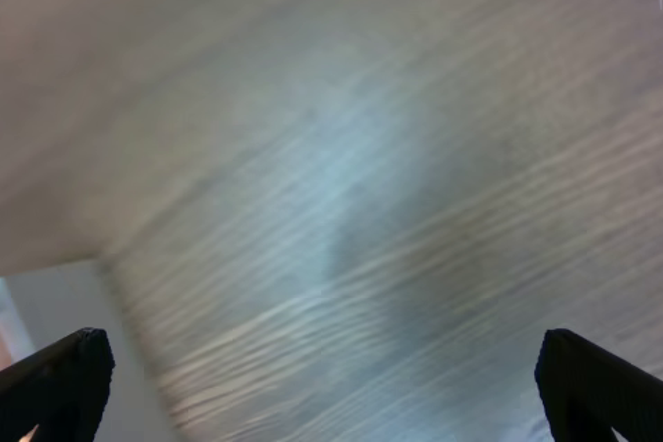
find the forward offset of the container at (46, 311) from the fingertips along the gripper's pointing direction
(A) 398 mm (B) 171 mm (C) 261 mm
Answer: B
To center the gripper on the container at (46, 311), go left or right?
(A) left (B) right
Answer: A
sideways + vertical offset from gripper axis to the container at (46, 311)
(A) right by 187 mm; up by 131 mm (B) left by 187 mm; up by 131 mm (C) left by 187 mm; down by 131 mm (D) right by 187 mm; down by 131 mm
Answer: C
